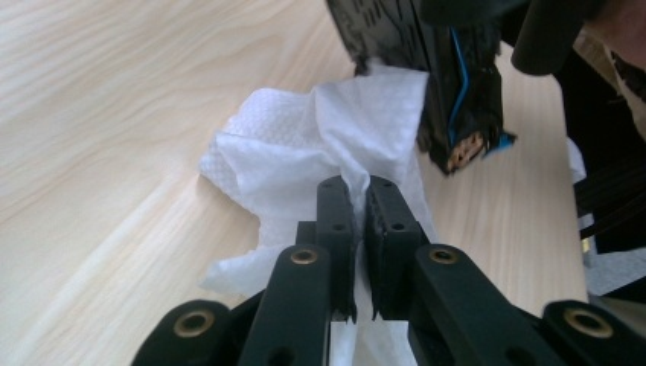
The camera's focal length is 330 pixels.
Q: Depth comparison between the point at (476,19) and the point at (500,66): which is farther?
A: point at (500,66)
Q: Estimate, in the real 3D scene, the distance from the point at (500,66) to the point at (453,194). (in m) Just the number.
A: 0.186
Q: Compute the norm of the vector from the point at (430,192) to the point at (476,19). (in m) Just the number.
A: 0.137
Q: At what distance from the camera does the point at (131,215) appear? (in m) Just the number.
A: 0.128
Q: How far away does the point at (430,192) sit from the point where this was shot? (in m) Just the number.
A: 0.192
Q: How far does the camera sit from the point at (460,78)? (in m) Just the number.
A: 0.097
